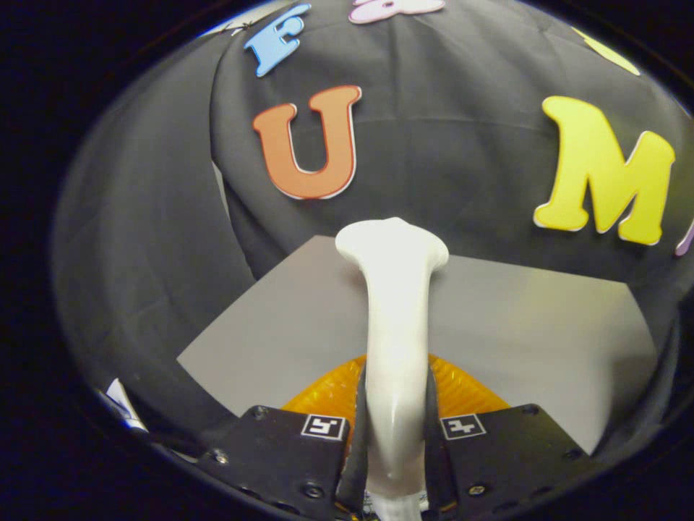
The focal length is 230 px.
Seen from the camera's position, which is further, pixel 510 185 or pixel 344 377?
pixel 510 185

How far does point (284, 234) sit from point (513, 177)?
0.541 metres

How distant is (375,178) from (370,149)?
66 mm

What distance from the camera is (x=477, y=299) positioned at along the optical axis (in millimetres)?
179

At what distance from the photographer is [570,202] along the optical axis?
25.2 centimetres

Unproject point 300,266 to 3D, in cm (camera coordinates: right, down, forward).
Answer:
(-5.3, 0.8, 26.1)

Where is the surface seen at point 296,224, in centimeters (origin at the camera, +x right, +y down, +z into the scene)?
(-13.0, -10.1, 56.9)

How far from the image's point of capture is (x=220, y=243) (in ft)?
2.038

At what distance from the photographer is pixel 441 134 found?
12.31 inches

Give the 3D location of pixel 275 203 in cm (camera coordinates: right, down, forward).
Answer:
(-18.4, -16.0, 55.1)

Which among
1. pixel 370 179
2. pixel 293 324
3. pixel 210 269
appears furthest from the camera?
pixel 210 269

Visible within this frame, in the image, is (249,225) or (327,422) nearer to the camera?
(327,422)

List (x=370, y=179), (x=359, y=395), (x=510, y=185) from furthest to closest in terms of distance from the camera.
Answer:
(x=370, y=179) > (x=510, y=185) > (x=359, y=395)

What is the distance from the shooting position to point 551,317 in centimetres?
13.8

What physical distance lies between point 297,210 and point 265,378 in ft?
1.534

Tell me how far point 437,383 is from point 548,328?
0.413ft

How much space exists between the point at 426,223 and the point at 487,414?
418 mm

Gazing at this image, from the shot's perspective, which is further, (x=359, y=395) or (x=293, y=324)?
(x=293, y=324)

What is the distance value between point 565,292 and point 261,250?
715mm

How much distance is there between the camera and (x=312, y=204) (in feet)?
1.694

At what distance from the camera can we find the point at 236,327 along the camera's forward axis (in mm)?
188

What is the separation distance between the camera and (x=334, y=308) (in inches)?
7.76

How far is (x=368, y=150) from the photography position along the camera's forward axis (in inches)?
15.31
